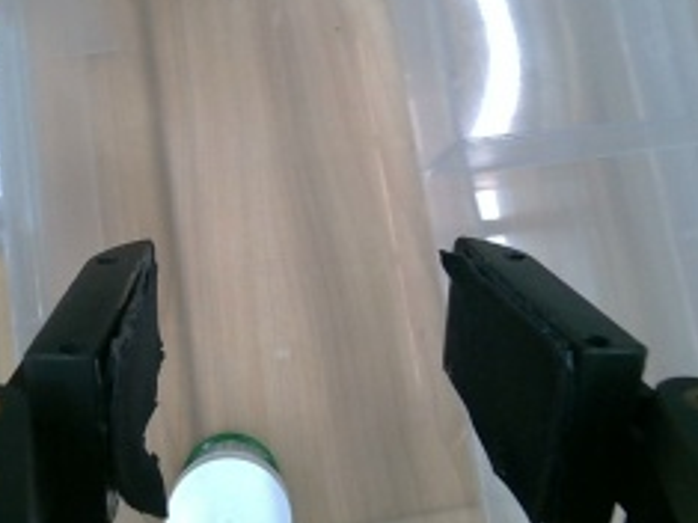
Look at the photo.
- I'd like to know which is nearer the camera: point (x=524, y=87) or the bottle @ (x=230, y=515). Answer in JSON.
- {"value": "bottle @ (x=230, y=515)"}
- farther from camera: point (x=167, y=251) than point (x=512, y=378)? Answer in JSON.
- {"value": true}
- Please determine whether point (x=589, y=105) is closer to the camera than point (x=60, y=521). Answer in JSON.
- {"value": false}
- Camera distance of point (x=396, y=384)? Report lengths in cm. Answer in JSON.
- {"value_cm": 27.4}
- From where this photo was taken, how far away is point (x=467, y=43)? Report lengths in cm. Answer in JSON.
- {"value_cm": 29.7}
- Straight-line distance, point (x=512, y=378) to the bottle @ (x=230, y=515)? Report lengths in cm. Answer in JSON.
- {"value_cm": 14.5}
